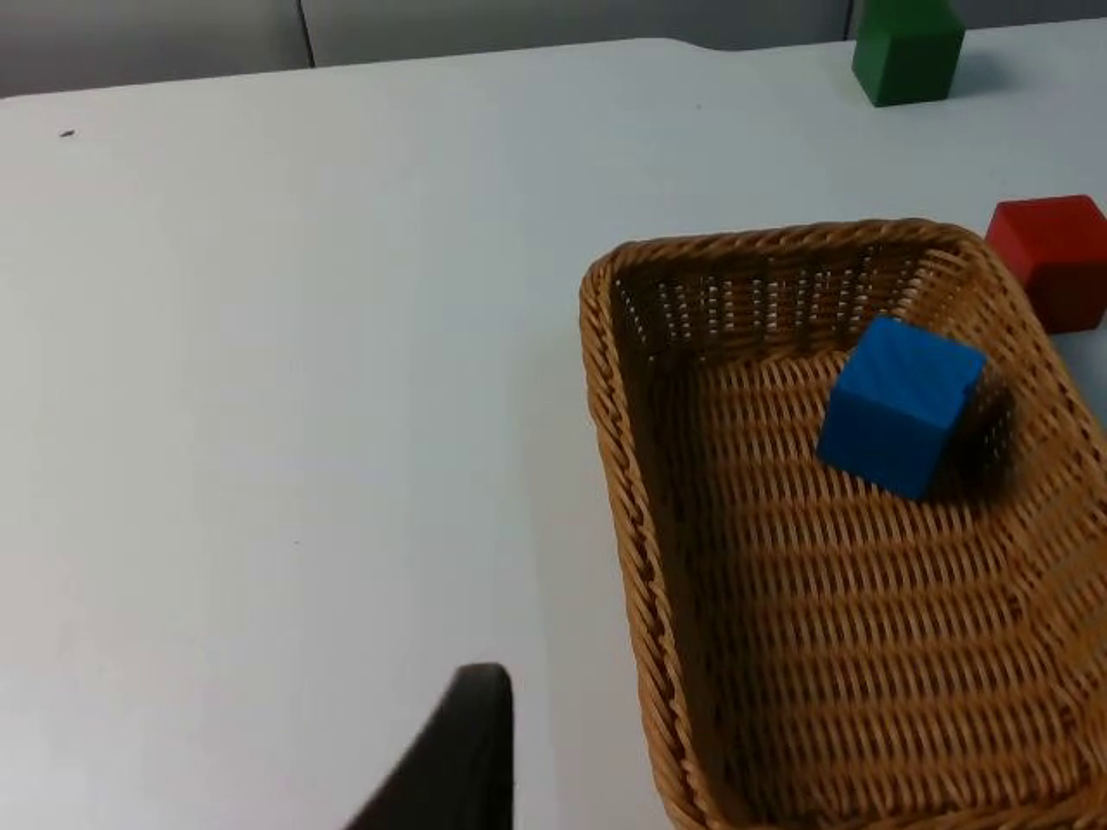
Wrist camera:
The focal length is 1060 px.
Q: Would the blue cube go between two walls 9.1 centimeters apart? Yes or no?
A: Yes
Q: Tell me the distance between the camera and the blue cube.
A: 43.9 centimeters
